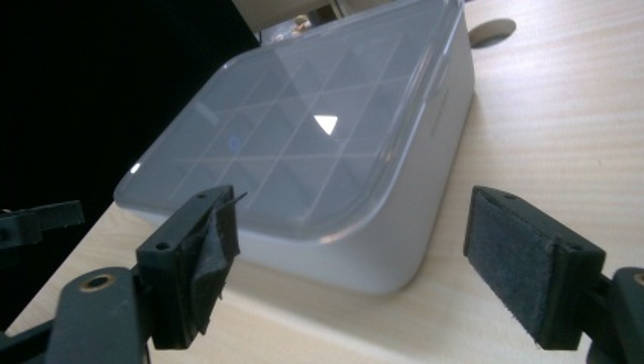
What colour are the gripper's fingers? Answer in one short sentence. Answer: The gripper's fingers are black.
What distance separates the spot at pixel 192,220 from the camera? Answer: 7.9 centimetres
how far away is the spot at pixel 494,75 from the camera in this shot Answer: 30.0 centimetres
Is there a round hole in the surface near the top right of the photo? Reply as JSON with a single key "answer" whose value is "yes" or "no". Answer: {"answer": "yes"}
Do you think the box at pixel 319,166 or the spot at pixel 97,41 is closer to the camera? Answer: the box at pixel 319,166
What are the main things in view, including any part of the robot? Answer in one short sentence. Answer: A lidded container with compartments, a light wooden table and the gripper's fingers are in view.
